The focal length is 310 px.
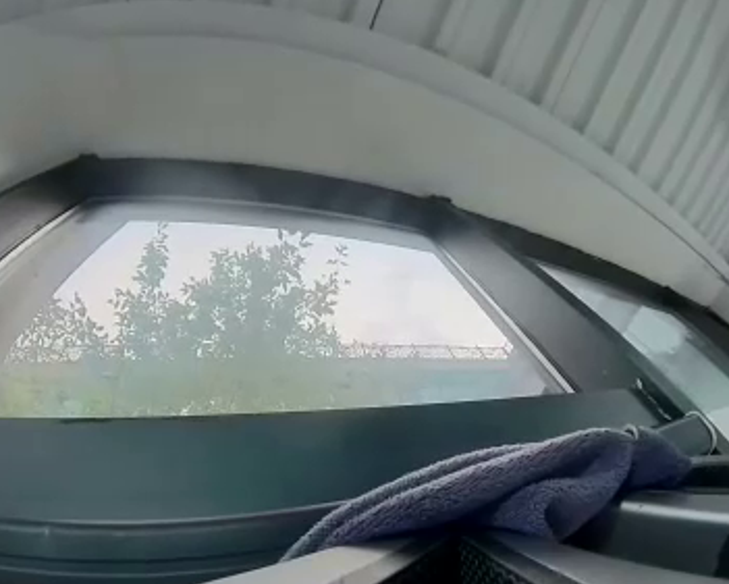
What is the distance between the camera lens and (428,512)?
0.270 feet

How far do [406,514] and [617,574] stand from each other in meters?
0.066

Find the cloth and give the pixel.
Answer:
(509, 479)

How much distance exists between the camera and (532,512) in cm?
7.7

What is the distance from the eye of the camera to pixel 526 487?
82mm

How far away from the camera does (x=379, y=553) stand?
71 mm

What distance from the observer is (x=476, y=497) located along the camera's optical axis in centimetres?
8.2

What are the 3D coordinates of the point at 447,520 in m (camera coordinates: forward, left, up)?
(0.081, -0.024, -0.073)

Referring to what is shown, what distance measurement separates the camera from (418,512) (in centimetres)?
8.3

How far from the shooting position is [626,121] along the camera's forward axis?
2.180 ft

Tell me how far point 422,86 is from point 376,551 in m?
0.788

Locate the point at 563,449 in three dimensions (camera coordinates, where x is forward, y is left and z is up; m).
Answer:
(0.084, -0.068, -0.053)

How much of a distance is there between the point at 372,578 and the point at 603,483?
0.303ft

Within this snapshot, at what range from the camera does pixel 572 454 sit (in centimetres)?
8.3

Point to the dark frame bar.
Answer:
[90,497]
